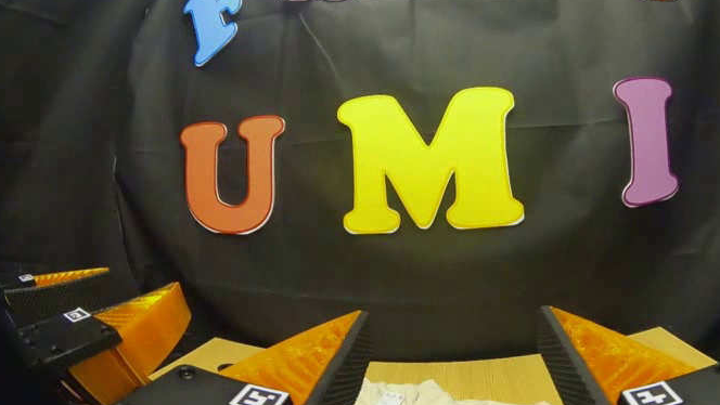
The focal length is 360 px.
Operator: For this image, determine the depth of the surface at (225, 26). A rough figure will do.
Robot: Estimated at 816 mm.
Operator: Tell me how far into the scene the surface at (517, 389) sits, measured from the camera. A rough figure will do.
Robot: Roughly 533 mm from the viewpoint.
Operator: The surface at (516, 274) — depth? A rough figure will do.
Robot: Roughly 647 mm from the viewpoint.
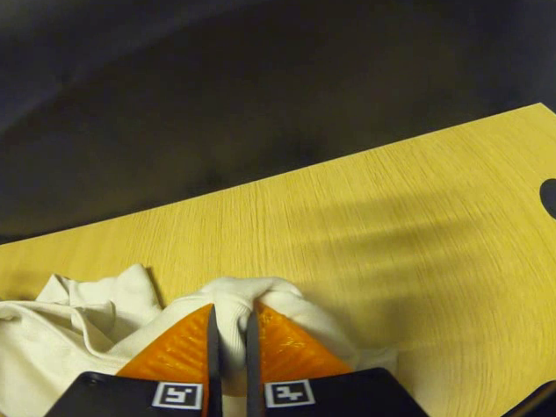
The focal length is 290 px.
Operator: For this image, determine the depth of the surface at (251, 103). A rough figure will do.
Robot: Estimated at 223 mm.
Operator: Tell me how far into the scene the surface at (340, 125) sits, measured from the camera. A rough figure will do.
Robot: Roughly 254 mm from the viewpoint.
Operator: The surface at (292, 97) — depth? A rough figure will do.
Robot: Roughly 224 mm from the viewpoint.
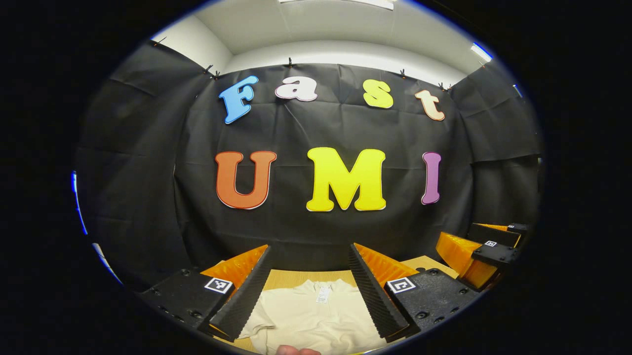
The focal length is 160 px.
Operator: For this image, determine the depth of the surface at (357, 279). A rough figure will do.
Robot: Estimated at 104 mm.
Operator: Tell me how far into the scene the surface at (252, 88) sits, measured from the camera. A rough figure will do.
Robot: Roughly 692 mm from the viewpoint.
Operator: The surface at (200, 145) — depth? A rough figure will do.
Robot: Roughly 627 mm from the viewpoint.
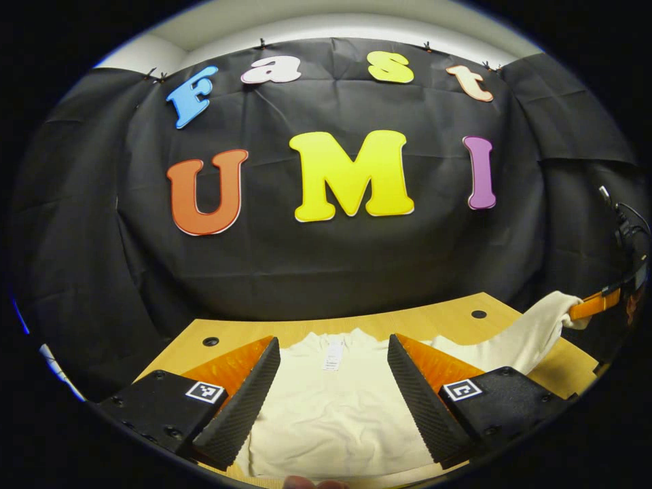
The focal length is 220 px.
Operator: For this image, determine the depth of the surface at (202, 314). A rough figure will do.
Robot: Estimated at 676 mm.
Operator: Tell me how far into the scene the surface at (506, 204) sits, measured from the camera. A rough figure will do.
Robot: Roughly 592 mm from the viewpoint.
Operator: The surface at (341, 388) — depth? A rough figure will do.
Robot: Roughly 323 mm from the viewpoint.
